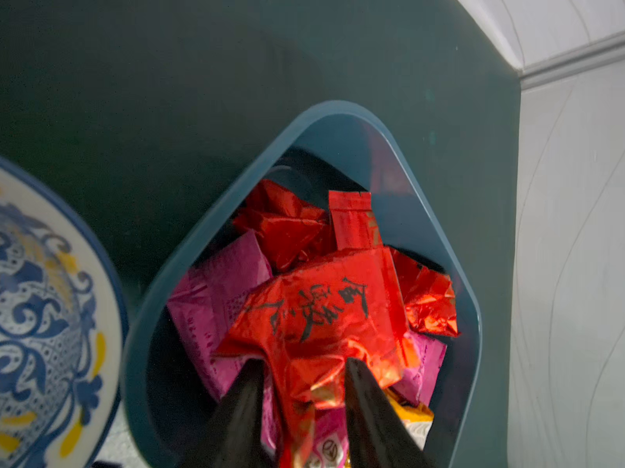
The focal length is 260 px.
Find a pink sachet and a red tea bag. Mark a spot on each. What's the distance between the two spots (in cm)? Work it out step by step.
Pink sachet: at (415, 387), depth ≈ 18.3 cm
Red tea bag: at (290, 225), depth ≈ 12.6 cm
Gap in the image plane ≈ 13.5 cm
Depth gap = 18.3 − 12.6 = 5.7 cm
Distance = √(gap in the image plane² + depth gap²) = √(13.5² + 5.7²) = 14.7 cm
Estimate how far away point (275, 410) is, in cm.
9.0
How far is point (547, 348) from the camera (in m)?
0.452
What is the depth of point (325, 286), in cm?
11.2
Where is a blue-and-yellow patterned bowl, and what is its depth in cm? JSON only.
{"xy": [32, 324], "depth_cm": 9.2}
